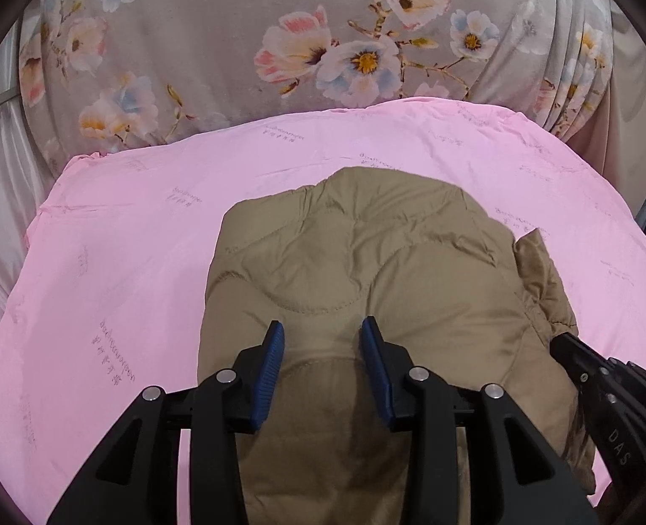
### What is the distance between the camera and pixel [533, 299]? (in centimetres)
13.3

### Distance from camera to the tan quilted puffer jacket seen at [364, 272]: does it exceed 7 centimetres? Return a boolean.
true

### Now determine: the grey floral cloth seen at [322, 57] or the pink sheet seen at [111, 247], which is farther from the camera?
grey floral cloth

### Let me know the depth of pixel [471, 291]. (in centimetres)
12.6

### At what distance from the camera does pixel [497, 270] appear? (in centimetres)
14.0

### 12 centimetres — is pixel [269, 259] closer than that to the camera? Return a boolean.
false

